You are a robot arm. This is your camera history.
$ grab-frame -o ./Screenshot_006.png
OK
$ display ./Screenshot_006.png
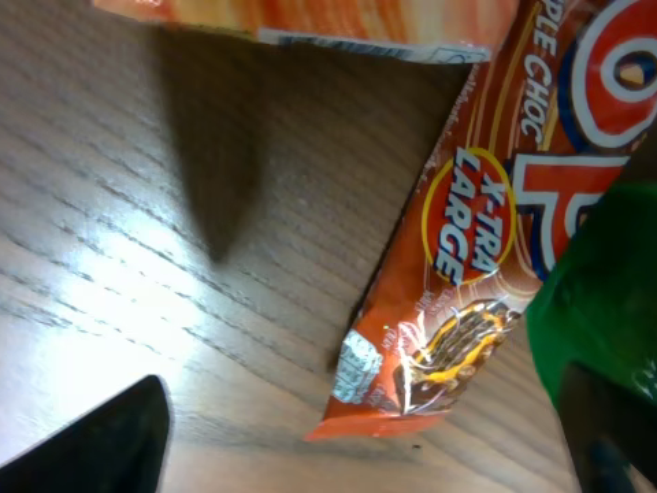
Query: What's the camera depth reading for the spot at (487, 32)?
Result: 8.0 centimetres.
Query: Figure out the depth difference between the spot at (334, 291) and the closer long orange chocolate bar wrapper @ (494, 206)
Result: 2.7 centimetres.
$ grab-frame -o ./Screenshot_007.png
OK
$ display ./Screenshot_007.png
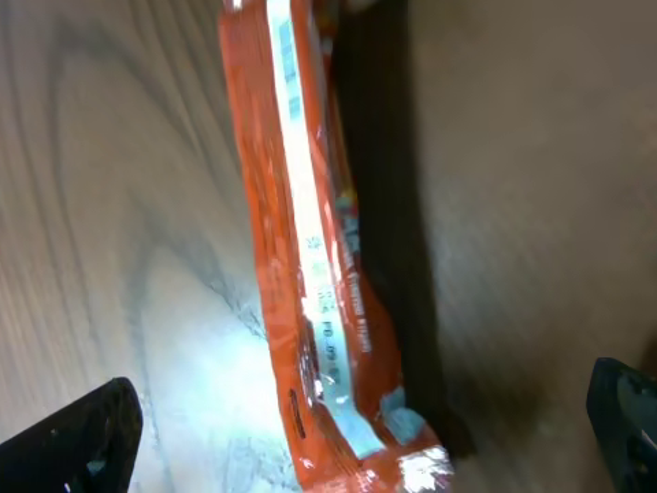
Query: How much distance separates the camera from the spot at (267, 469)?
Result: 15.5 centimetres.
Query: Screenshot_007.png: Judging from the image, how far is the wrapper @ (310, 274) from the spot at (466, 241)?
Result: 5.1 centimetres.
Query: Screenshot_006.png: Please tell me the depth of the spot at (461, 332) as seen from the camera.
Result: 12.0 centimetres.
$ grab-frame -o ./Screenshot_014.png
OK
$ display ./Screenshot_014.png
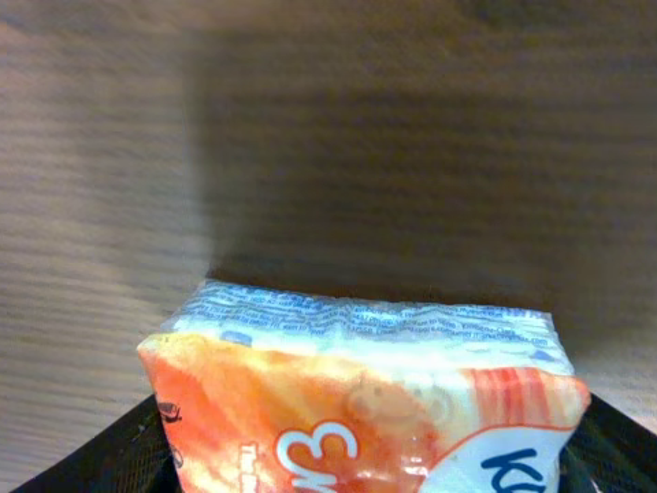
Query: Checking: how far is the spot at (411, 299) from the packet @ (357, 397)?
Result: 3.0 centimetres.
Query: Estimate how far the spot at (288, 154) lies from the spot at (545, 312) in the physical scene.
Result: 6.1 centimetres.
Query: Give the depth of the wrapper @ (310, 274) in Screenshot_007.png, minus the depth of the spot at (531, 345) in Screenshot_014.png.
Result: 4.6 centimetres.
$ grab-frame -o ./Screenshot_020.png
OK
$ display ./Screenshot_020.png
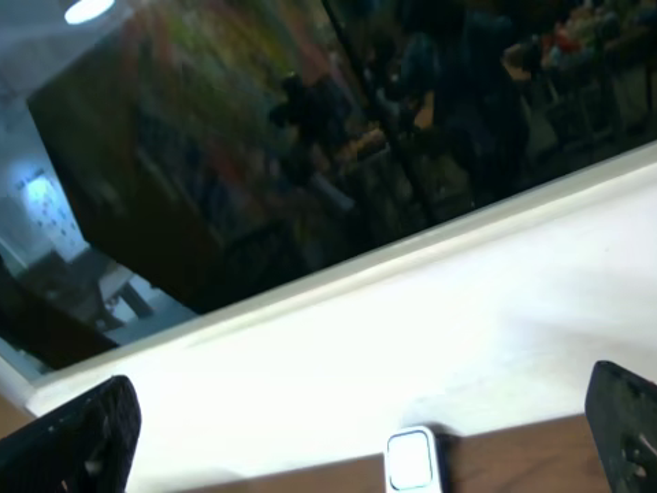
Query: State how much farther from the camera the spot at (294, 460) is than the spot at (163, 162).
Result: 24.5 centimetres.
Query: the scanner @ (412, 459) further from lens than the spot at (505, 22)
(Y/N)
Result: Y.
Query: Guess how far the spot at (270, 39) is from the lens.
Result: 53.5 centimetres.
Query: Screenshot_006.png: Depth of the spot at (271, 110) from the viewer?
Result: 10.7 centimetres.
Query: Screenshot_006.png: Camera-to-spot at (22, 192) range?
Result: 10.9 centimetres.
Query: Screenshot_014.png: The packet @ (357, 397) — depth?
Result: 6.8 centimetres.
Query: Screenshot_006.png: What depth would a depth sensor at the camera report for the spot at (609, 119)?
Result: 8.9 centimetres.
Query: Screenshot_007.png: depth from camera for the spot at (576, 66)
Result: 12.8 centimetres.
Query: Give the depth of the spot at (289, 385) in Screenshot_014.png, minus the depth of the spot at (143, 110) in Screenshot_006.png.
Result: -3.5 centimetres.
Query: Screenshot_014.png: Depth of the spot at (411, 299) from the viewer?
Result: 9.3 centimetres.
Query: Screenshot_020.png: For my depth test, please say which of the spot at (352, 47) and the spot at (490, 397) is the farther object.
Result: The spot at (490, 397).
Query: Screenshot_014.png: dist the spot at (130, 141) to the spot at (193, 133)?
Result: 1.4 centimetres.
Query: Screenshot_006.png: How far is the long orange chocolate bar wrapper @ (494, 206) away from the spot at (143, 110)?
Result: 8.5 centimetres.
